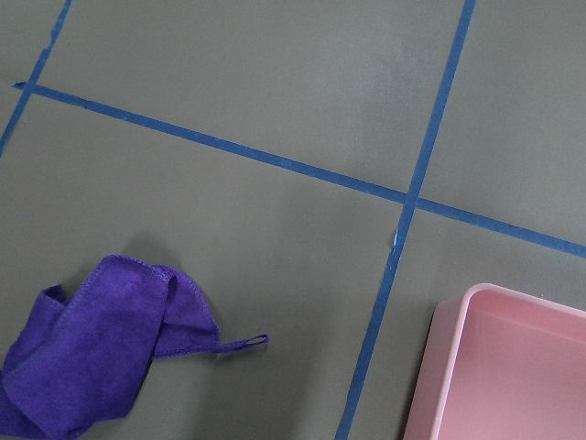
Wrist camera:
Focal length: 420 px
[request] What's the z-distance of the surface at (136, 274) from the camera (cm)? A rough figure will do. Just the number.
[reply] 36
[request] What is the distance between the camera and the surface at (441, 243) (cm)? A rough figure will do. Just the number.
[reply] 38
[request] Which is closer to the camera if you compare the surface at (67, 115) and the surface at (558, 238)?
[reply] surface at (558, 238)
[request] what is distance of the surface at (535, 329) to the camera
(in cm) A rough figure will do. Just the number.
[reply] 36
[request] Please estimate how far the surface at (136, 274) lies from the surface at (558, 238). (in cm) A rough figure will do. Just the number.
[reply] 37
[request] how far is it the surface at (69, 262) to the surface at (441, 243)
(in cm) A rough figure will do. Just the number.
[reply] 35
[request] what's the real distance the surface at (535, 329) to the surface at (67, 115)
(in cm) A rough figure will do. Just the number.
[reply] 48
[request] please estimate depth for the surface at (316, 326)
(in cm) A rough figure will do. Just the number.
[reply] 37
